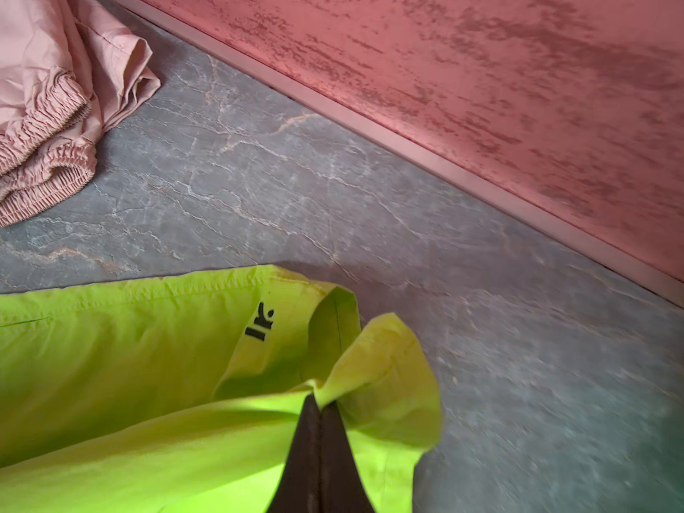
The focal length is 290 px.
### The point at (455, 417) or the point at (251, 353), farther from camera?
The point at (455, 417), it's more distant.

### The point at (579, 345) or the point at (612, 120), farther from camera?
The point at (579, 345), it's more distant.

### Tell me the distance between the camera and the point at (546, 155).
Depth: 26.2cm.

